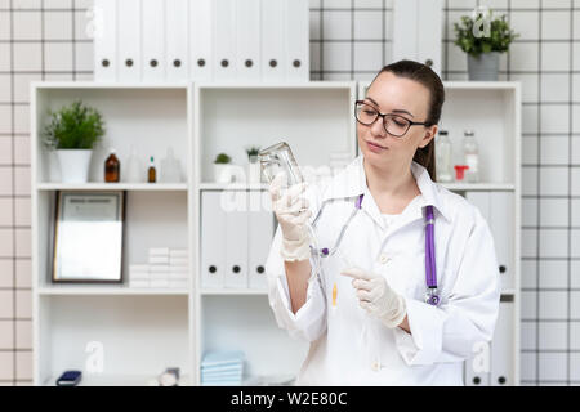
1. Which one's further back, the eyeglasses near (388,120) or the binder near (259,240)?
the binder
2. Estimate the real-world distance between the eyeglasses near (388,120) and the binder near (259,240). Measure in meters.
1.46 m
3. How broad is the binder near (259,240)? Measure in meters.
0.08 m
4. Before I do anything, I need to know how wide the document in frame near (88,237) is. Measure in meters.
0.23 m
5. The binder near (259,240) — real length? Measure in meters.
0.32 m
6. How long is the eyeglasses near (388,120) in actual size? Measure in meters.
0.14 m
